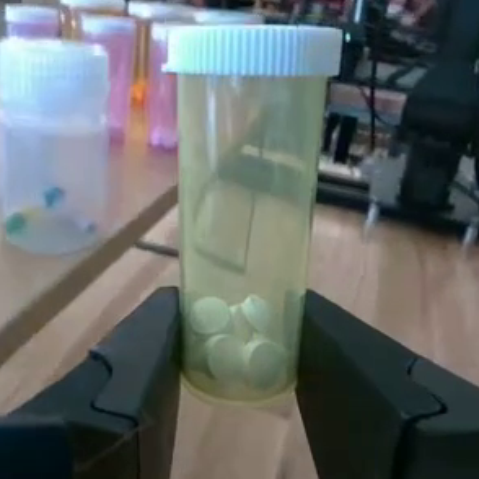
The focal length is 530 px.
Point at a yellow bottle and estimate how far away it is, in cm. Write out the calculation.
Position in the image: (250, 219)
Edges: (251, 25), (251, 401)
Size in pixels = 401 - 25 = 376 px
Physical size ≈ 6.1 cm
Depth = focal length · physical size / size in pixels = 530 · 6.1 / 376 = 8.6 cm
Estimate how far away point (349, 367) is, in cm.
7.4
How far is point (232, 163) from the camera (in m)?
0.082
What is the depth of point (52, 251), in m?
0.165
